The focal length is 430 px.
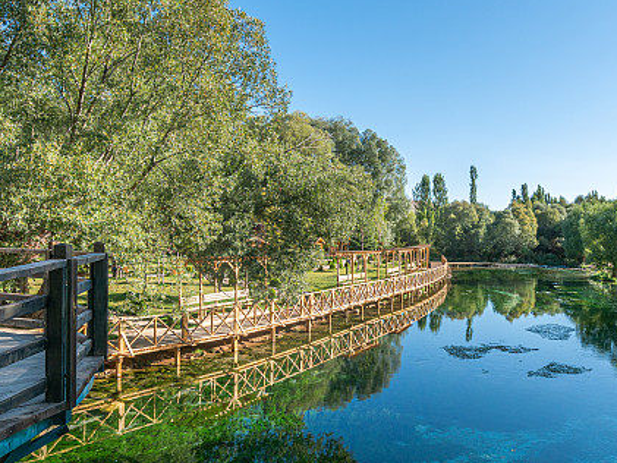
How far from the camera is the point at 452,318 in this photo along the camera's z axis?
2853 cm

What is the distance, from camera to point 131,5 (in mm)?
14432

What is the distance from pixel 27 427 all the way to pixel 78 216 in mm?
9078

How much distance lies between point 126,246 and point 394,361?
12592 millimetres

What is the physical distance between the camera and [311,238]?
17532mm

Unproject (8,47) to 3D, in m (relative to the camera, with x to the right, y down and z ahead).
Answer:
(-7.64, -4.88, 13.70)

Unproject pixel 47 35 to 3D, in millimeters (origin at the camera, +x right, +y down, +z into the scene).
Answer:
(-6784, -5337, 13843)

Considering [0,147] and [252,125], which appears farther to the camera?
[252,125]

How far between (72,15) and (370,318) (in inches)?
843

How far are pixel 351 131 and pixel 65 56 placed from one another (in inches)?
1409

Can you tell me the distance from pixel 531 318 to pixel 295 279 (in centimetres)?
1871

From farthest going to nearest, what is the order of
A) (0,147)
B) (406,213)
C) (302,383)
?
(406,213), (302,383), (0,147)

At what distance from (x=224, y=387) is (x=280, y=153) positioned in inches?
361

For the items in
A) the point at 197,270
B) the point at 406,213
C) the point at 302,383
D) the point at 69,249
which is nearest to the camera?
the point at 69,249

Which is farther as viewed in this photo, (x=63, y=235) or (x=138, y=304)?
(x=138, y=304)

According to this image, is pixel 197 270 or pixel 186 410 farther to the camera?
pixel 197 270

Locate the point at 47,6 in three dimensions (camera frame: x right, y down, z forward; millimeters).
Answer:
(-6610, -5989, 13519)

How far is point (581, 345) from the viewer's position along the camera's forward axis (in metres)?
20.3

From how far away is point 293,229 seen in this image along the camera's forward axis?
17460 mm

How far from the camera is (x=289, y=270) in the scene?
17657mm

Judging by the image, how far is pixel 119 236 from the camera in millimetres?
12659

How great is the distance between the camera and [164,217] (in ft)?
50.9

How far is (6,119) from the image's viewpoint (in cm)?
1206
